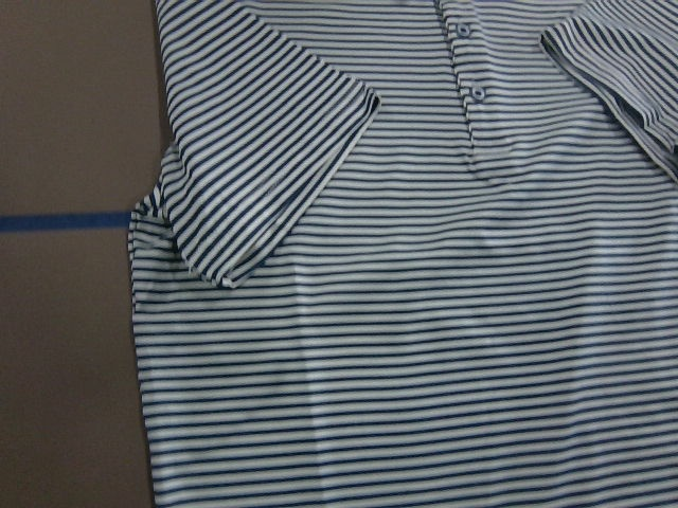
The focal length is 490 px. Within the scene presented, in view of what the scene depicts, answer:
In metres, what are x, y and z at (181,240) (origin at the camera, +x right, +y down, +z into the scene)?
(-0.089, -0.009, 0.277)

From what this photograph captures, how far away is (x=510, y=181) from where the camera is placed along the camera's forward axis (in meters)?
0.34

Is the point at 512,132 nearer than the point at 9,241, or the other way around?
the point at 9,241

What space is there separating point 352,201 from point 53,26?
0.21 meters

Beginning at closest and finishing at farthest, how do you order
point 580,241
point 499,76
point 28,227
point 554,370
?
point 28,227
point 554,370
point 580,241
point 499,76

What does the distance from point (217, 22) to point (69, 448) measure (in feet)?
0.88

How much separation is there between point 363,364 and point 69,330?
0.522 feet

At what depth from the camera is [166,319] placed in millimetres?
265

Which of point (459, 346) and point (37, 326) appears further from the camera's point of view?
point (459, 346)

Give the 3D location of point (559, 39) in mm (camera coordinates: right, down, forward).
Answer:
(166, -164, 370)

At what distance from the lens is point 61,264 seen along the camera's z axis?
26.4 centimetres

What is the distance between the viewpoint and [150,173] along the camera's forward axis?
288mm

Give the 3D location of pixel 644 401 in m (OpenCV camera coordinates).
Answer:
(0.191, 0.091, 0.307)

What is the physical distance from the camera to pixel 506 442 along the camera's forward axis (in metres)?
0.29

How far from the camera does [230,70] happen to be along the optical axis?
0.32m

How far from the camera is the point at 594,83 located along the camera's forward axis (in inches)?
14.40

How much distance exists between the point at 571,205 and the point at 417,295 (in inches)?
5.28

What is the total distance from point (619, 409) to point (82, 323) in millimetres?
316

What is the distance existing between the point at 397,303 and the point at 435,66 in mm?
180

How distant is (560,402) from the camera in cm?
29.7

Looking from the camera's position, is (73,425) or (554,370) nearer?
(73,425)

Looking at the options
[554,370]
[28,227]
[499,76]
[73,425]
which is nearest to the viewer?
[73,425]

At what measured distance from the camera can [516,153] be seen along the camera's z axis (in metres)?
0.34
